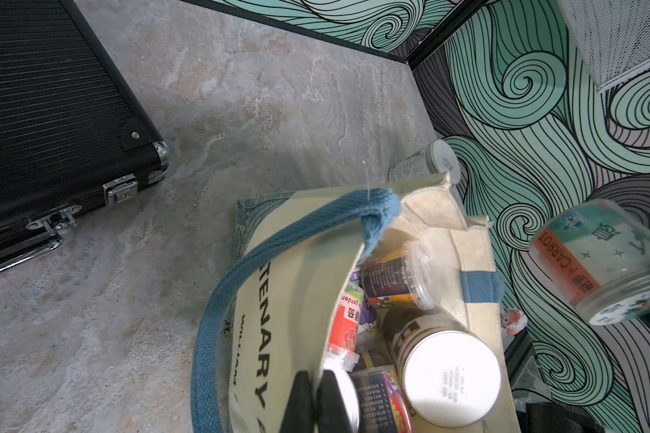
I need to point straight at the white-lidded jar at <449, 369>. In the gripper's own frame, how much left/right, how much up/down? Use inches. 4.7 inches right, then 4.6 inches down.
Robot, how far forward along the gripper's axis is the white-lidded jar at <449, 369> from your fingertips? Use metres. 0.091 metres.
